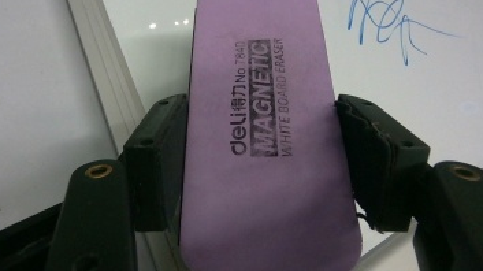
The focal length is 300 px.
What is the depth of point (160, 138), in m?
0.07
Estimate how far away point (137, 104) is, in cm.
14.0
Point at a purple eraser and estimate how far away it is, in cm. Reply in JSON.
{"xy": [268, 219], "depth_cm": 8.0}
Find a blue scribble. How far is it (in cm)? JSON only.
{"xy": [394, 22], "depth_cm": 24.8}
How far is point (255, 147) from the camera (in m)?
0.09
